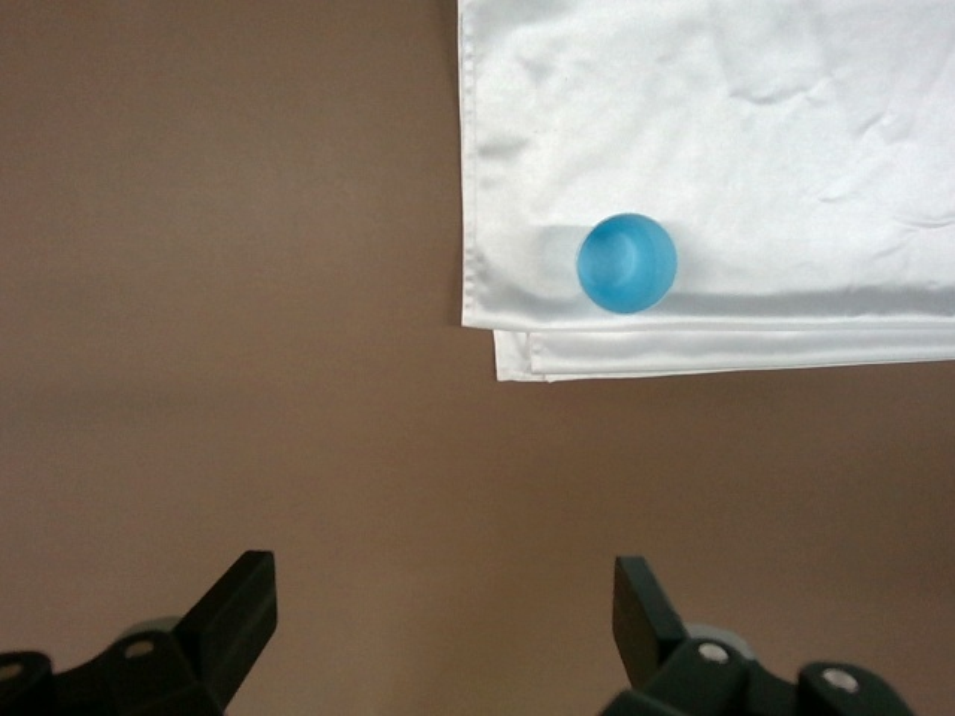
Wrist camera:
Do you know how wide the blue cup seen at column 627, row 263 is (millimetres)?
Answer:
77
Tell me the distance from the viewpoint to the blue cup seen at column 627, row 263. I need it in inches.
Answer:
17.7
